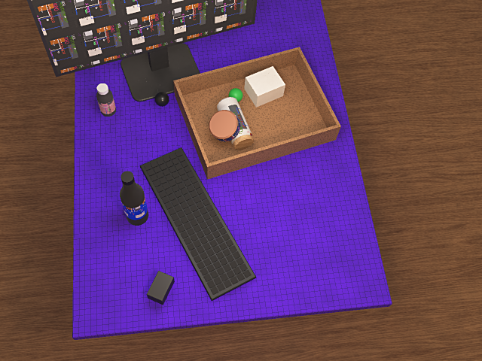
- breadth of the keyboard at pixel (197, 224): 0.13 m
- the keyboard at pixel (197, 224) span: 0.43 m
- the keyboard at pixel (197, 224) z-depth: 1.56 m
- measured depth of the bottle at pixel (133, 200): 1.44 m
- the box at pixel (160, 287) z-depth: 1.45 m
